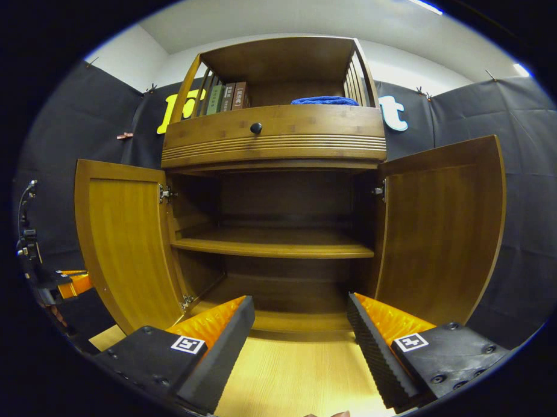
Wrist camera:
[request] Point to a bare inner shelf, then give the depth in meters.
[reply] (273, 249), 0.459 m
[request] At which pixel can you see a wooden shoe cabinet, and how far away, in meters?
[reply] (297, 147), 0.381 m
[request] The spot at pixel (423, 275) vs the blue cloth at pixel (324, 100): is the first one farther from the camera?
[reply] Nope.
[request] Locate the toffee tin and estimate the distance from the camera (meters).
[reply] Not in the image.
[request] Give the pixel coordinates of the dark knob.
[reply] (256, 129)
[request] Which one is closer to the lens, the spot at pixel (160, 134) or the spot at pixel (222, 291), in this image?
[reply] spot at pixel (222, 291)
